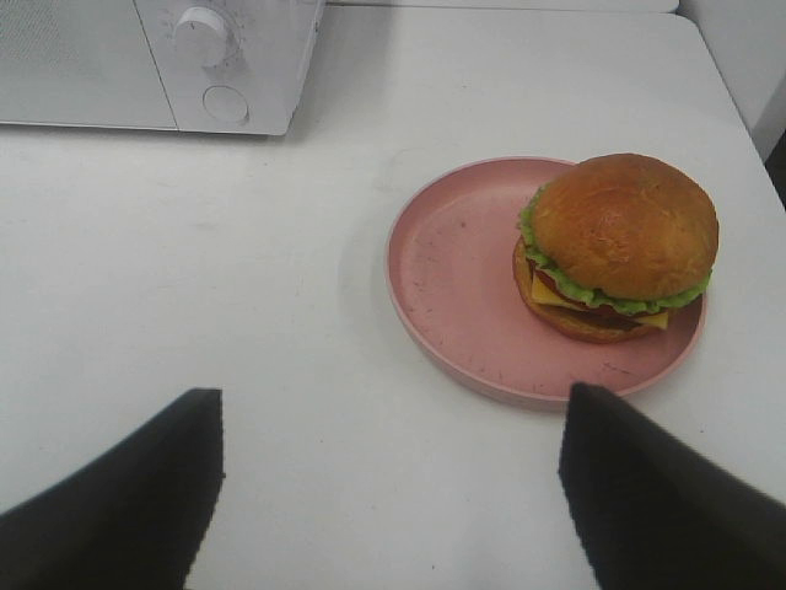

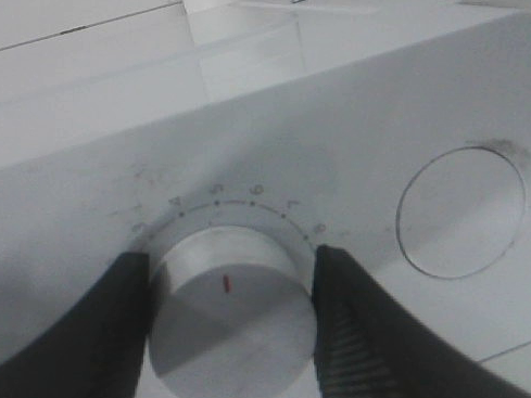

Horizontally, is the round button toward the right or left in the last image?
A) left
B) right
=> B
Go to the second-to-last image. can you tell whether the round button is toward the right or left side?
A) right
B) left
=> B
